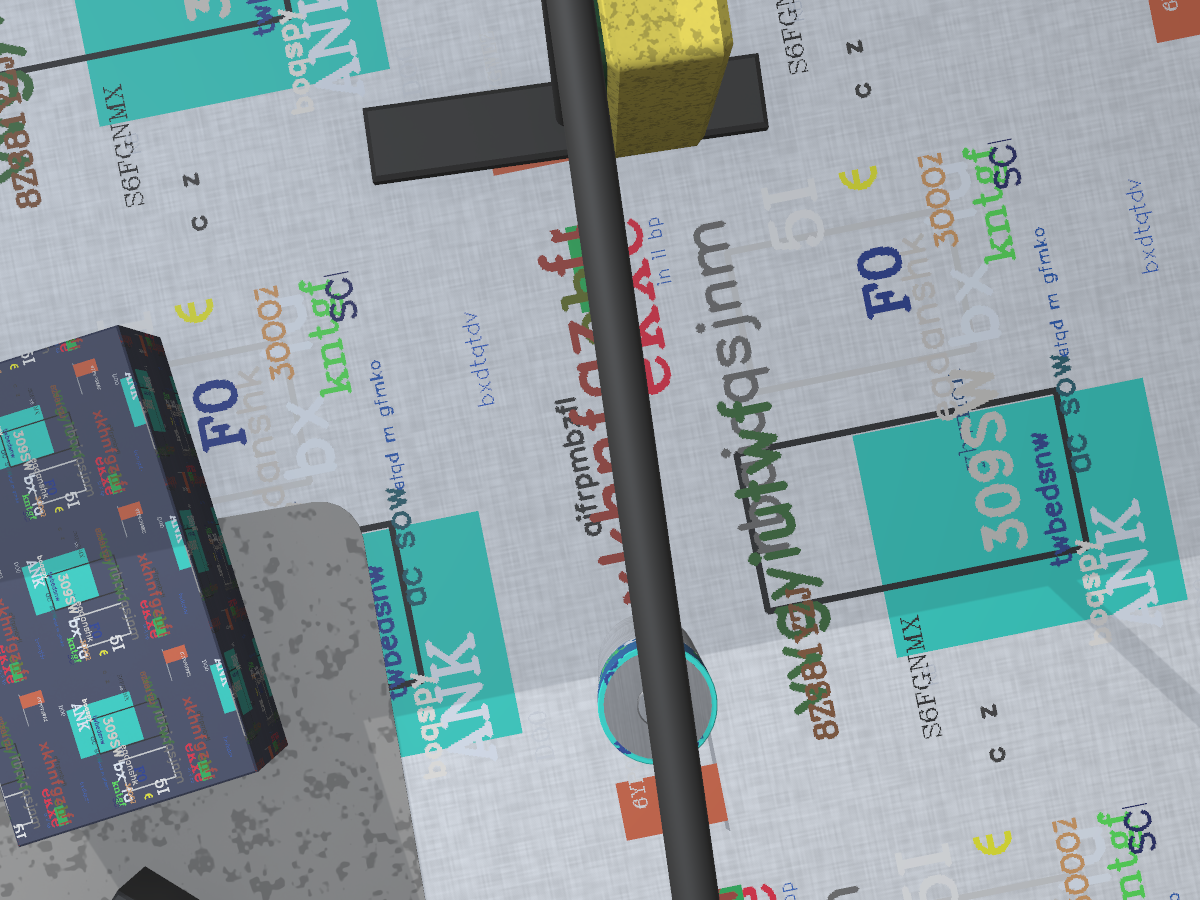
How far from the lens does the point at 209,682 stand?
0.678 metres

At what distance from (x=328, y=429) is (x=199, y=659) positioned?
116mm

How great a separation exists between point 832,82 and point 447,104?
15.6 cm

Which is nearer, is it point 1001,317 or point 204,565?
point 204,565

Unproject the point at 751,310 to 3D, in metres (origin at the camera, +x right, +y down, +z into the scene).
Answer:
(0.061, -0.056, 0.748)

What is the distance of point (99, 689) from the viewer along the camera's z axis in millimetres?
678

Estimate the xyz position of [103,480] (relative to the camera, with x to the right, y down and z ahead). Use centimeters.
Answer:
(-18.3, 1.1, 67.9)

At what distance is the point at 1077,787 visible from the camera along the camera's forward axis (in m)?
0.746

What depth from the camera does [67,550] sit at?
67.9 cm

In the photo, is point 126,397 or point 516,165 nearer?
point 126,397

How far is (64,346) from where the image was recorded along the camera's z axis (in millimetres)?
679

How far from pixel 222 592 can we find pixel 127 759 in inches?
2.90

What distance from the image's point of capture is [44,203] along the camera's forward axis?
0.748m

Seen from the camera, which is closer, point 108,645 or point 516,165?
point 108,645

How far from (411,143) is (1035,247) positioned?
0.255m

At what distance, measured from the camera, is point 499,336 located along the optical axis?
74.8 cm

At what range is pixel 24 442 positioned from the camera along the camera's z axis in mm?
679
